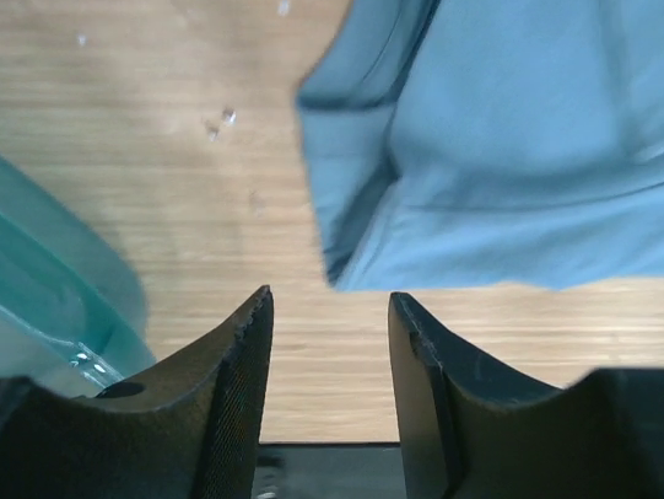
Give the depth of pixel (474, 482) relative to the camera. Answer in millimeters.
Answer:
63 millimeters
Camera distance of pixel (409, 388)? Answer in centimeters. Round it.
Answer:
10 centimeters
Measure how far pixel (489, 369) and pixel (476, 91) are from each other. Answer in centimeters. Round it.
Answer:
13 centimeters
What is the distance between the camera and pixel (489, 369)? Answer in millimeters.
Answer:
83 millimeters
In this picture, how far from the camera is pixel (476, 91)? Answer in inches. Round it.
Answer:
7 inches
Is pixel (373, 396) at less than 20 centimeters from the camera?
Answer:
nope
